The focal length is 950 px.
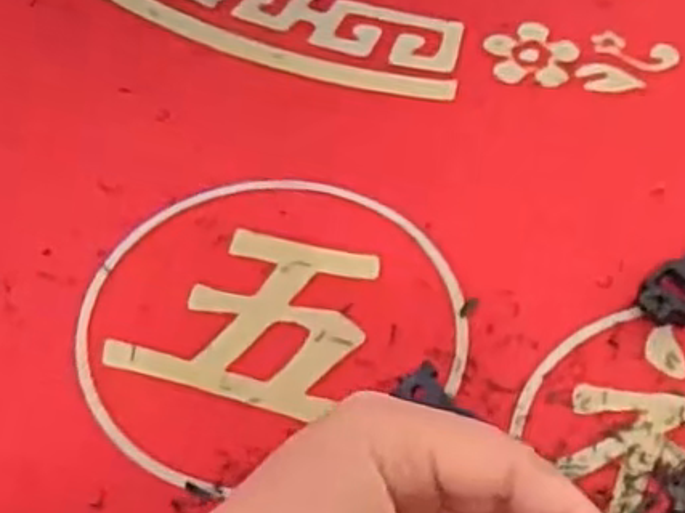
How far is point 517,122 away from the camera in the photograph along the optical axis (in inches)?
16.50

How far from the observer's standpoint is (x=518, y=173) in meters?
0.40

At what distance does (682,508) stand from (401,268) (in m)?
0.13

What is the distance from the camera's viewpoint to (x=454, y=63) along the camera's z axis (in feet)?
1.47

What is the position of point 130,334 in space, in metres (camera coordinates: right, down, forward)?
(-0.080, 0.029, 0.354)

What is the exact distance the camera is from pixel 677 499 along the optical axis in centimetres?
30.9

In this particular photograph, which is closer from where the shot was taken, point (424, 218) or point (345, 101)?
point (424, 218)

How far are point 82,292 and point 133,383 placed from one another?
0.05 metres

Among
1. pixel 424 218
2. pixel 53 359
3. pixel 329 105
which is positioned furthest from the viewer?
pixel 329 105

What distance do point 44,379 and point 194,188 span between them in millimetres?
106

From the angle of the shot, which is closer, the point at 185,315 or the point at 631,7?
the point at 185,315

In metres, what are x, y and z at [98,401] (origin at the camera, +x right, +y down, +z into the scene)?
(-0.087, 0.052, 0.336)

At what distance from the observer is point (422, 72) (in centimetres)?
44.3

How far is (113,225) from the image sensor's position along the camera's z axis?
1.265ft

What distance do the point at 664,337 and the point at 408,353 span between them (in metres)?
0.09

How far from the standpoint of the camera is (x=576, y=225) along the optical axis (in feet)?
1.24

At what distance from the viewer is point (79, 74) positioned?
1.488 feet

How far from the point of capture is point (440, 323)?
0.35m

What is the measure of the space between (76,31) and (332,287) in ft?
0.69

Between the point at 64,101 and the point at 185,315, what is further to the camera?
the point at 64,101

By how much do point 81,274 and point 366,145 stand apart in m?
0.13

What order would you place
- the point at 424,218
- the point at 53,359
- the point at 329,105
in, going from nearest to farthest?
the point at 53,359 < the point at 424,218 < the point at 329,105

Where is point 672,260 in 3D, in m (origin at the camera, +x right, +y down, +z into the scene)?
(0.126, 0.002, 0.363)
